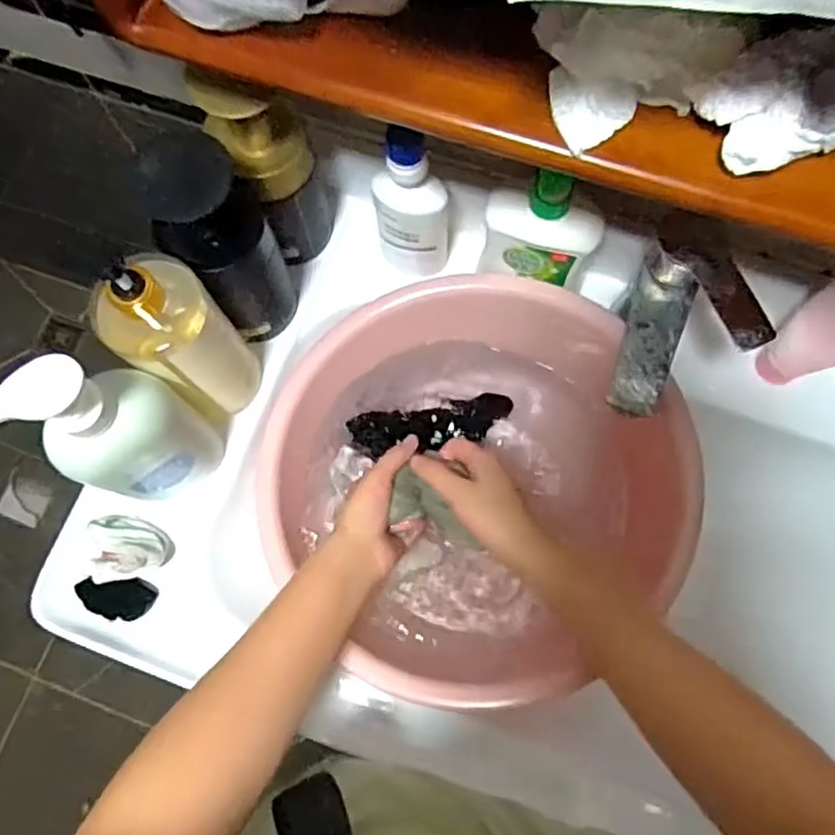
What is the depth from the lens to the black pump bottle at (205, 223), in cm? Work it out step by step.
Edge pixels: (162, 134), (265, 341)
Actual size across the line of sight ≈ 18.4 cm
Size in the image = √((265 − 162)² + (341 − 134)²) = 231 px
Focal length ≈ 630 px
Depth = focal length × actual size ÷ size in the image = 630 × 18.4 ÷ 231 = 50.2 cm
